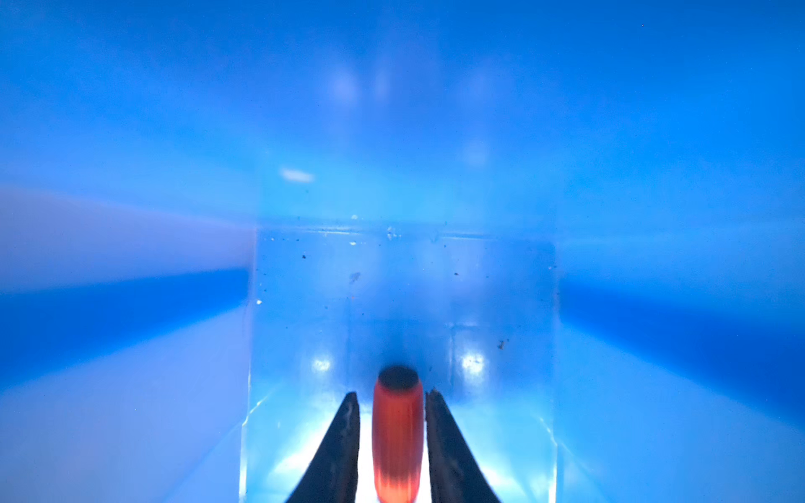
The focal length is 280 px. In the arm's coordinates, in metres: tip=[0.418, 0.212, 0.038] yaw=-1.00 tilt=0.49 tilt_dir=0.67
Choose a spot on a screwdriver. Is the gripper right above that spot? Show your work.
Screwdriver: at (397, 435)
Spot straight below the gripper: (391, 398)
Offset right in the picture ≈ 0.002 m
Offset up in the picture ≈ -0.011 m
Picture right, in the arm's axes = (cos(yaw), sin(yaw)) = (cos(-1.00), sin(-1.00)) = (0.540, -0.841)
Picture up, in the arm's axes = (-sin(yaw), cos(yaw)) = (0.841, 0.540)
Move = offset right * picture right + offset up * picture up = 0.002 * (0.540, -0.841) + (-0.011) * (0.841, 0.540) = (-0.008, -0.008) m
New position = tip + move = (0.418, 0.212) + (-0.008, -0.008) = (0.410, 0.204) m
Length of the move = sqrt((-0.008)^2 + (-0.008)^2) = 0.011 m
Lined up (within 0.02 m)? 0.011 < 0.02, so yes
